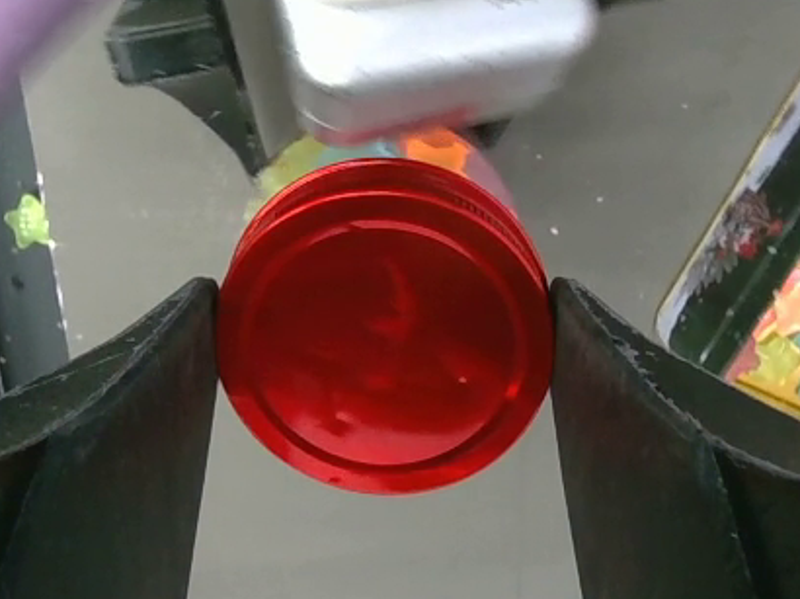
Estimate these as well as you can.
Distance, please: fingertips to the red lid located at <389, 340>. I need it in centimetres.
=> 0.9
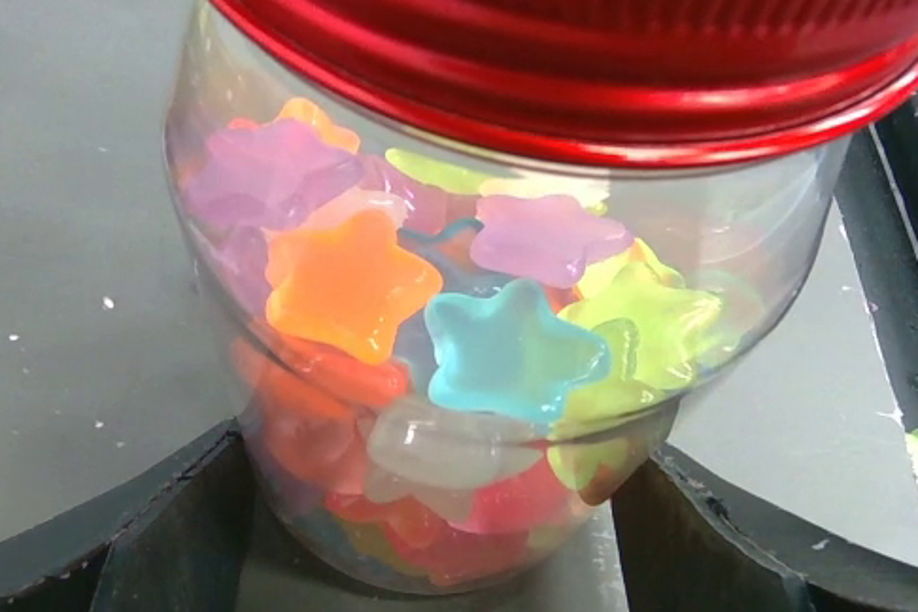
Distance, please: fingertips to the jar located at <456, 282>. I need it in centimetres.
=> 7.3
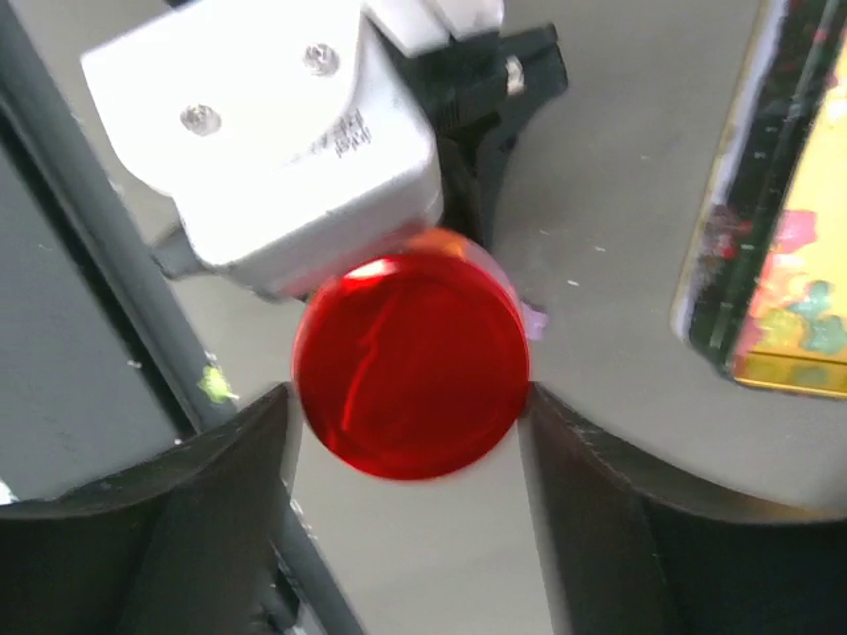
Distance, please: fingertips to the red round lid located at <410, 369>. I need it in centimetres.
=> 1.8
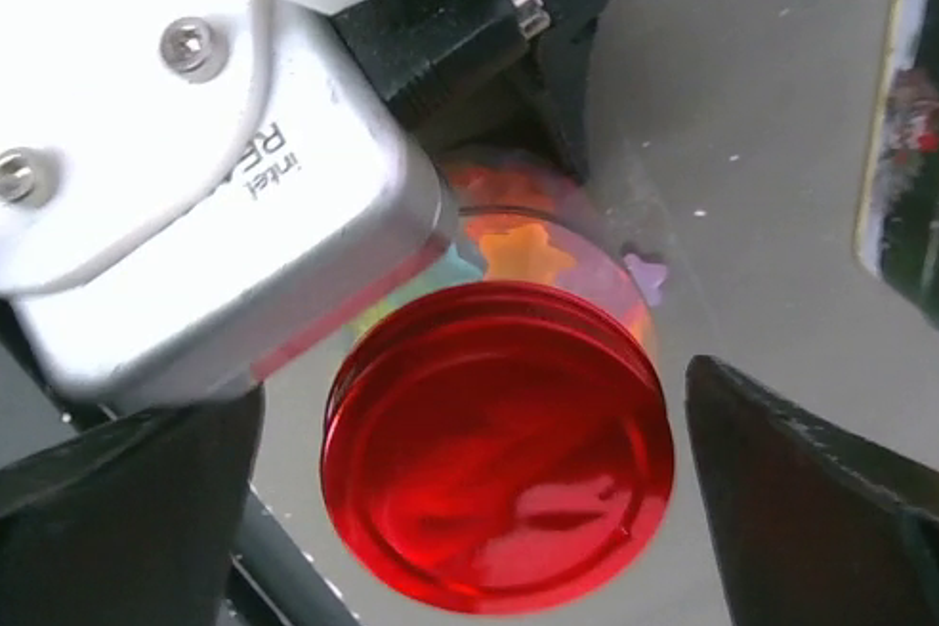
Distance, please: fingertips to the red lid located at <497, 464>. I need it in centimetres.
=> 2.4
